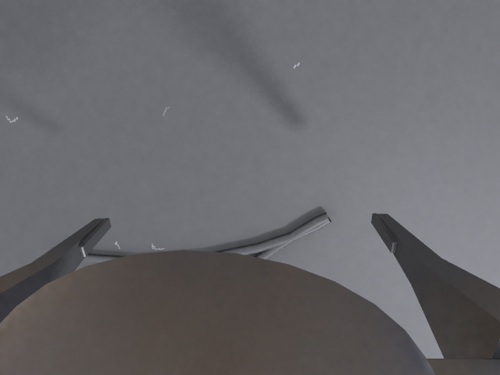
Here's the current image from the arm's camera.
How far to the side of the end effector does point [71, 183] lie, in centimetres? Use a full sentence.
Laterally, point [71, 183] lies away from the gripper tips by 8.9 centimetres to the left.
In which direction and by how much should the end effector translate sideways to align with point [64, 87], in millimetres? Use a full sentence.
The horizontal offset in the image from the tool tip to point [64, 87] is 80 millimetres to the left.
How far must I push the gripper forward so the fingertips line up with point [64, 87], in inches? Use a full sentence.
The approach depth from the fingertips to point [64, 87] is about 1.5 inches.
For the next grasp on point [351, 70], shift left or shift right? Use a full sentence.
With the gripper as reference, point [351, 70] sits to the right.
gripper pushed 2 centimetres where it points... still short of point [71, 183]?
Yes
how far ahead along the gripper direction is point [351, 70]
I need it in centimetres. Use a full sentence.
Along the tool axis, point [351, 70] sits beyond the tool tip by 3.6 centimetres.
